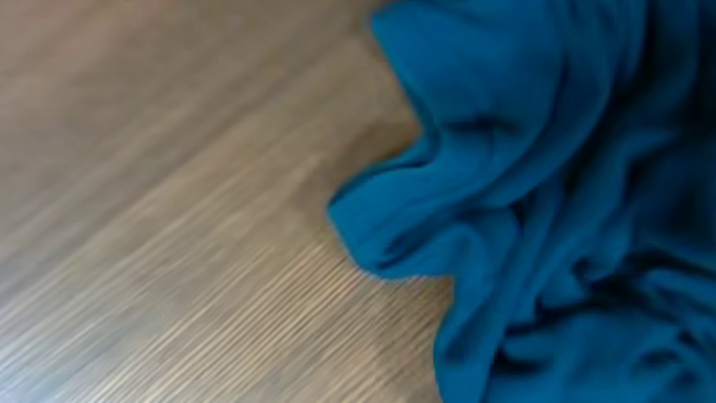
Operator: Compute the norm of the vector from point <132, 98> to point <353, 140>.
1. 95 mm 2. 147 mm
Robot: 1
Operator: Distance of point <4, 324> from the lens?
1. 124 mm 2. 249 mm
Robot: 2
Operator: Point <603, 328> closer than 200 mm to the lens?
1. Yes 2. No
Robot: 2
Operator: Estimate the true distance between point <449, 151> and point <603, 328>.
1. 48 mm 2. 92 mm
Robot: 2
Operator: Point <449, 151> — depth?
1. 237 mm 2. 392 mm
Robot: 1
Operator: Point <353, 140> is how far from the camera?
1. 184 mm 2. 264 mm
Robot: 2
